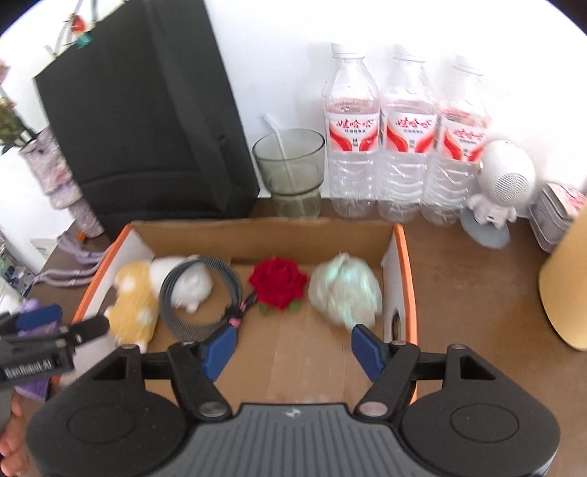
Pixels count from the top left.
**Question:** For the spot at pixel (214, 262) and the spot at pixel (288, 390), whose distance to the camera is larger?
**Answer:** spot at pixel (214, 262)

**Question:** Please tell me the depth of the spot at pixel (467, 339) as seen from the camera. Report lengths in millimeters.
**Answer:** 235

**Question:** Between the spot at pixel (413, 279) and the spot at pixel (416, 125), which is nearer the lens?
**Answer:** spot at pixel (416, 125)

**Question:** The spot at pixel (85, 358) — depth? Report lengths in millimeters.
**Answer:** 227

